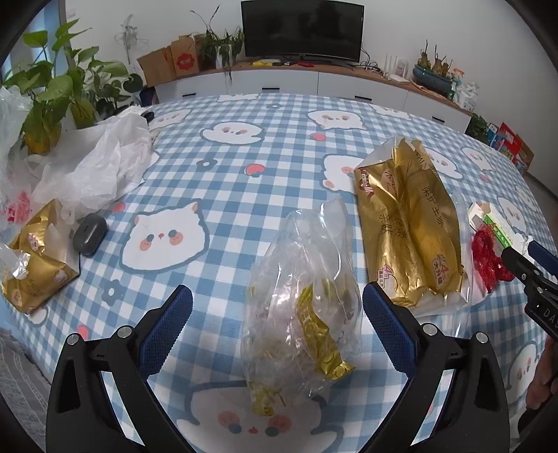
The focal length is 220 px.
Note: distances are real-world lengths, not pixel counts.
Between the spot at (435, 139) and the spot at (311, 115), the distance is 10.2 in.
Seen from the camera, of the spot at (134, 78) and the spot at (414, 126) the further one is the spot at (134, 78).
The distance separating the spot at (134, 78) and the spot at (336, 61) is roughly 52.9 in.
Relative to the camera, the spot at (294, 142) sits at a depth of 11.3 in.
